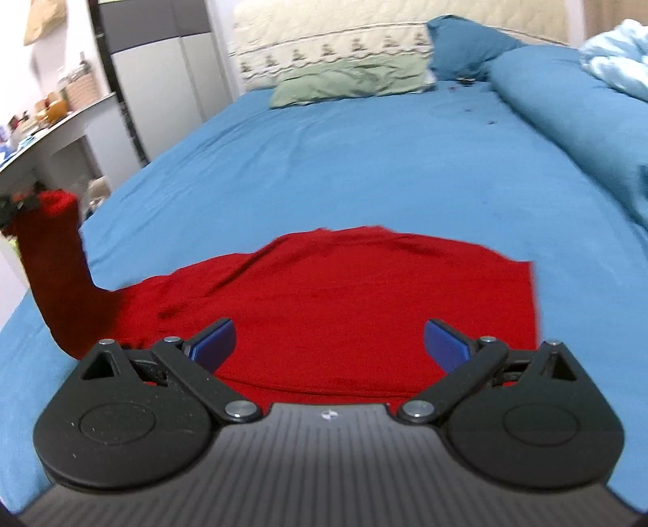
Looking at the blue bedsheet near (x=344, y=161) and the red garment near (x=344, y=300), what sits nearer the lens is the red garment.
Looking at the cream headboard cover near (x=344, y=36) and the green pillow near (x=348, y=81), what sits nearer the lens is the green pillow.
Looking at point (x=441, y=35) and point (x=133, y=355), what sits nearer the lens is point (x=133, y=355).
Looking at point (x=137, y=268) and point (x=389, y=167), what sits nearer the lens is point (x=137, y=268).
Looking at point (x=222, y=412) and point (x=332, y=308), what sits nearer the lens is point (x=222, y=412).
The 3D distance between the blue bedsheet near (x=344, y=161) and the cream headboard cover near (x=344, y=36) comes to 114cm.
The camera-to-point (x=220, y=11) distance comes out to 132cm.
